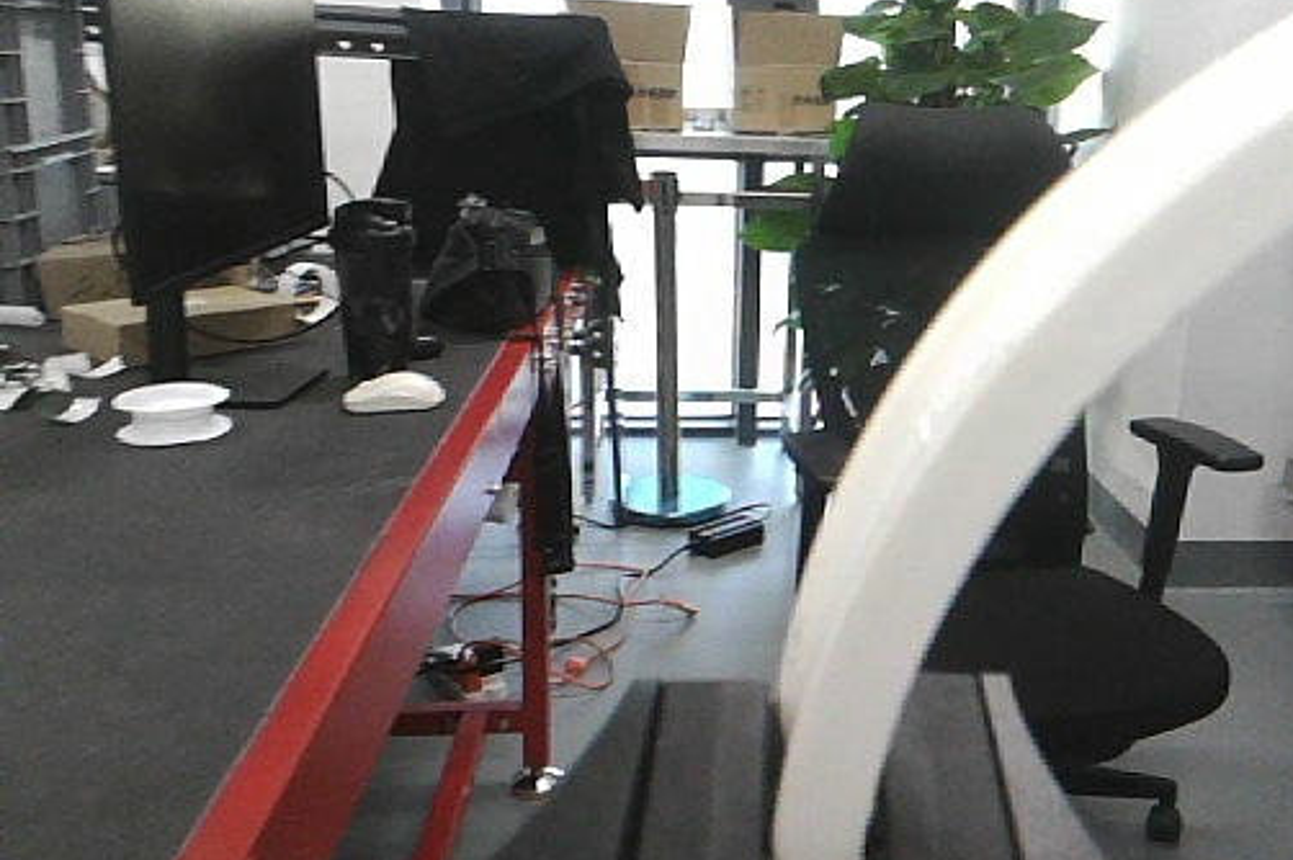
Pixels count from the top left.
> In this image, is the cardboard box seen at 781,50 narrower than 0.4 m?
yes
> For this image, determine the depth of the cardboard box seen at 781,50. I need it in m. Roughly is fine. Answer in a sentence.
It's about 3.0 m away.
